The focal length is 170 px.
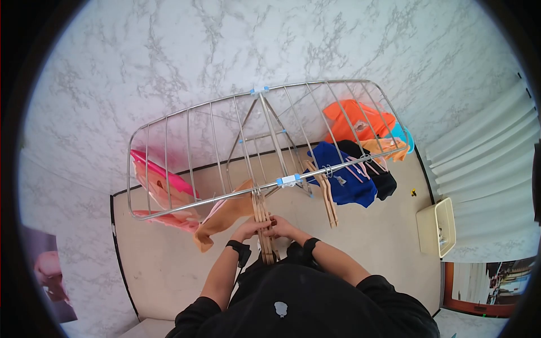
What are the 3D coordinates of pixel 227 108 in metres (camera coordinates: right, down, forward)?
(-0.296, -0.398, 0.843)

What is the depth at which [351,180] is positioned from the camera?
3.013 ft

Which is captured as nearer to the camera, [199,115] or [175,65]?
[175,65]

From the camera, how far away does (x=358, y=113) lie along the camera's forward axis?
1.010m

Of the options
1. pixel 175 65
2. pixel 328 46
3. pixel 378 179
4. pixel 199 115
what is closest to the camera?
pixel 175 65

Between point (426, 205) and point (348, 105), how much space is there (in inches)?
73.18

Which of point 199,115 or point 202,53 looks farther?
point 199,115

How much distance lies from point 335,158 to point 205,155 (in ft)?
3.127

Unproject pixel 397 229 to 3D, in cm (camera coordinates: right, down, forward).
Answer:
(131.4, 54.0, 161.4)

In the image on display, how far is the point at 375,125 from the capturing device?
110.1cm

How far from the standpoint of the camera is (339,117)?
1.098m

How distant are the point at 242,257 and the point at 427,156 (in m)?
2.312

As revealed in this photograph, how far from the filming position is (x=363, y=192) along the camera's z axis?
909 mm

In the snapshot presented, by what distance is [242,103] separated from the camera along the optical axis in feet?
2.740

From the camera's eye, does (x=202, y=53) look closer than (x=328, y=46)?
Yes

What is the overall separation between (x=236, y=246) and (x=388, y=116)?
3.872 feet

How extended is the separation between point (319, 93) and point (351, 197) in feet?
2.163

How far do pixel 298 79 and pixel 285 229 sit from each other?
707 mm

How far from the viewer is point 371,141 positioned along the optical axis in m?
0.886

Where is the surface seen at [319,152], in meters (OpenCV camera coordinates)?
(0.187, -0.149, 0.849)

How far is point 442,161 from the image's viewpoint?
1.365 metres

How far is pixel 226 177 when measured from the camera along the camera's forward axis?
4.751ft

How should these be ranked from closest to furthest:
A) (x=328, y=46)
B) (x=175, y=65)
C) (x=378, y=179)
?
(x=175, y=65) < (x=328, y=46) < (x=378, y=179)
